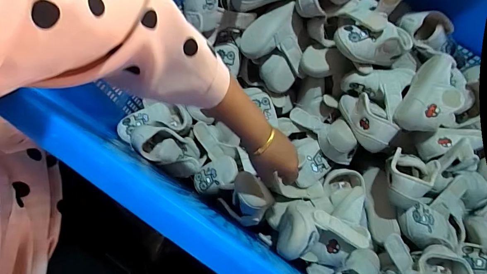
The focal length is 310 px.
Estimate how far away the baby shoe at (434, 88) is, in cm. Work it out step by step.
Opposite edges: (433, 55), (433, 130)
Actual size parallel to the image plane: about 13.5 cm
Size in the image = 130 - 55 = 75 px
Distance = focal length * actual size / size in the image = 310 * 13.5 / 75 = 55.8 cm
